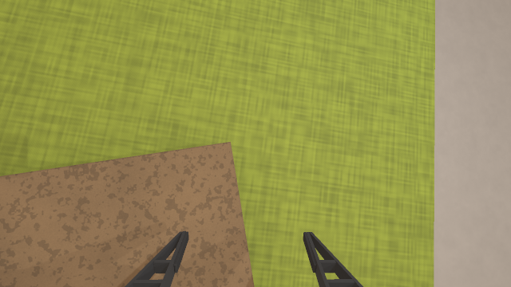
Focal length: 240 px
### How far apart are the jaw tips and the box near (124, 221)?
7.7 cm.

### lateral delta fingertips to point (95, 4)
Left 12.4 cm.

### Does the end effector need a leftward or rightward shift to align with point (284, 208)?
Right.

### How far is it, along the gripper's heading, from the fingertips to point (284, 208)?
5.8 cm.

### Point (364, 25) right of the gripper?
Yes.

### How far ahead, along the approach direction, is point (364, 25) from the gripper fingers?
14.7 cm.

